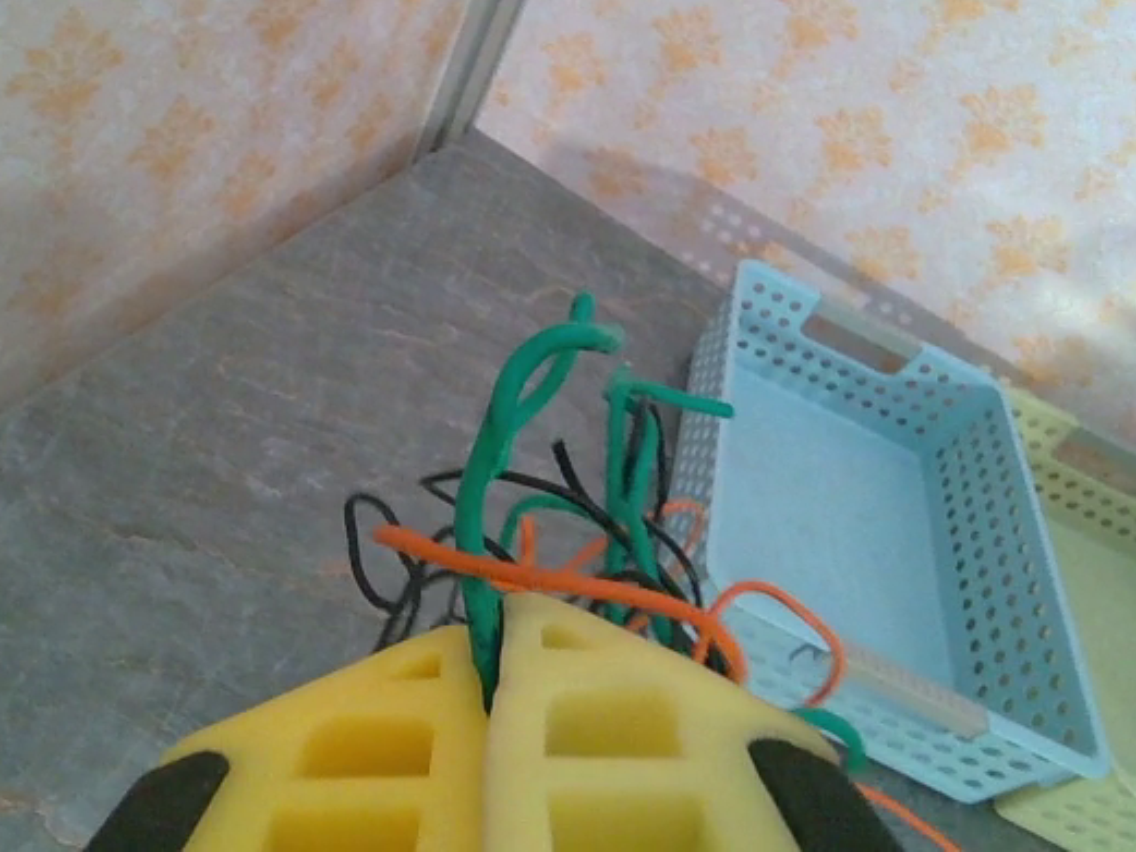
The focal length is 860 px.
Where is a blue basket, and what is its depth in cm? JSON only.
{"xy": [866, 482], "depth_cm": 60.2}
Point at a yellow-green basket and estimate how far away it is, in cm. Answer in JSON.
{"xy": [1113, 508], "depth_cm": 63.2}
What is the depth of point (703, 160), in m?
0.683
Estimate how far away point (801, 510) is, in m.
0.560
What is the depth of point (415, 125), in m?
0.731
